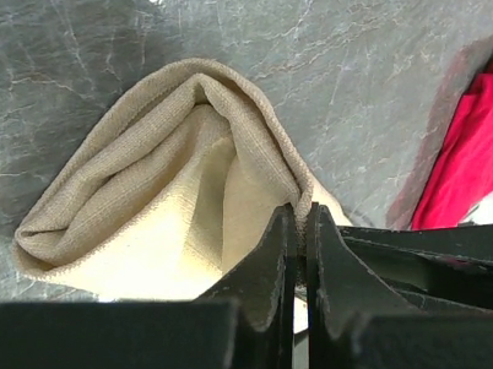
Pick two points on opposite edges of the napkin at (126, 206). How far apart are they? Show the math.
True size ≈ 9.7 cm
Edges: (17, 258), (285, 132)
Size in pixels = √((285 - 17)² + (258 - 132)²) = 296 px
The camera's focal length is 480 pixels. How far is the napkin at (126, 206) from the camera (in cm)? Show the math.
Distance from the camera = focal length × true size / size in pixels = 480 × 9.7 / 296 = 15.7 cm
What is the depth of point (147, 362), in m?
0.03
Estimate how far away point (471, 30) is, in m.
0.39
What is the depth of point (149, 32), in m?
0.16
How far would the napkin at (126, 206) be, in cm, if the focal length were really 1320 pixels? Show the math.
Distance from the camera = focal length × true size / size in pixels = 1320 × 9.7 / 296 = 43.3 cm
